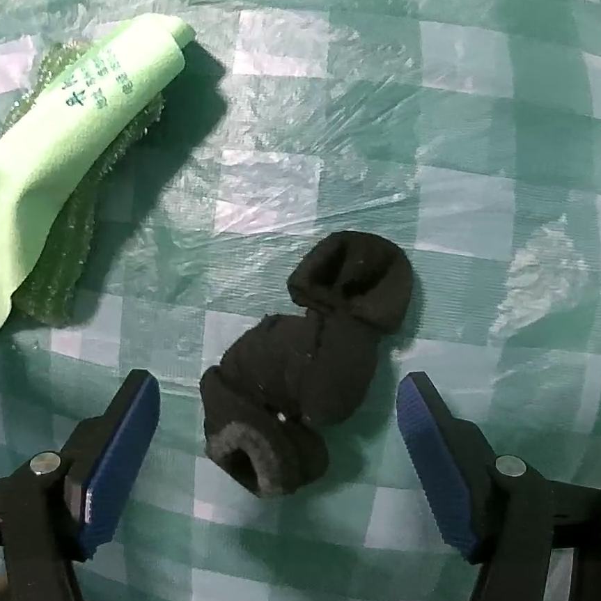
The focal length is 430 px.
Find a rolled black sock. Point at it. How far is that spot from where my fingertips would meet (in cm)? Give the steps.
Where the fingertips would meet: at (280, 389), depth ≈ 12.9 cm
Rolled black sock: at (301, 370), depth ≈ 12.4 cm
Forward = object depth − fingertip depth = 12.4 − 12.9 = -0.5 cm
Right of the fingertips ≈ 0.6 cm
Down from the fingertips ≈ -0.7 cm
Total distance = √(forward² + right² + down²) = √((-0.5)² + 0.6² + (-0.7)²) = 1.0 cm
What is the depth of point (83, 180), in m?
0.137
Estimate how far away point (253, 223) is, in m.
0.148
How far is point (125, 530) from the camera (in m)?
0.161
